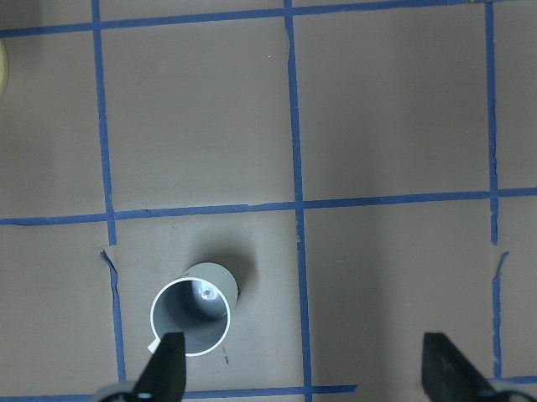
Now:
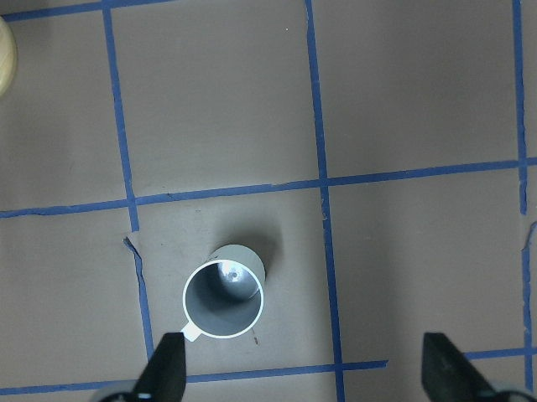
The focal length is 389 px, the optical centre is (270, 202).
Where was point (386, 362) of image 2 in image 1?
[356, 387]
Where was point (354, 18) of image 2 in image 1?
[333, 49]
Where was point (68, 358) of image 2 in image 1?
[39, 369]
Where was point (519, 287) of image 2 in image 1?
[490, 317]
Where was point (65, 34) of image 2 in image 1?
[55, 52]
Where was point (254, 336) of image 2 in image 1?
[225, 355]
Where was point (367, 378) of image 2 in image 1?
out of view
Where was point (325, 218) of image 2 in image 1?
[299, 240]
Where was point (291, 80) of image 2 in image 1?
[271, 105]
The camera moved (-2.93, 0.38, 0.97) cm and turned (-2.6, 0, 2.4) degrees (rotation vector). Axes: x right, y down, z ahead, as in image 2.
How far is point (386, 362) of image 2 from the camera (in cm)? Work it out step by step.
In image 1: (356, 387)
Lens distortion: small
With the camera's turn undone = (356, 387) rotated by (2.6, 0, -2.4) degrees = (361, 362)
Parallax in x = 361 - 386 = -25 px
Pixels from centre = 361 - 270 = 91 px
Depth = (focal length * move right - pixels from centre * move ahead) / parallax = (389 * (-2.93) - 91 * 0.97) / (-25) = (-1139.77 - 88.27) / (-25) = -1228.04 / (-25) = 49.1 cm
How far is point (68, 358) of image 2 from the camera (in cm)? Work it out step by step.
In image 1: (39, 369)
Lens distortion: small
With the camera's turn undone = (39, 369) rotated by (2.6, 0, -2.4) degrees = (50, 358)
Parallax in x = 50 - 68 = -18 px
Pixels from centre = 50 - 270 = -220 px
Depth = (focal length * move right - pixels from centre * move ahead) / parallax = (389 * (-2.93) - (-220) * 0.97) / (-18) = (-1139.77 - (-213.4)) / (-18) = -926.37 / (-18) = 51.5 cm
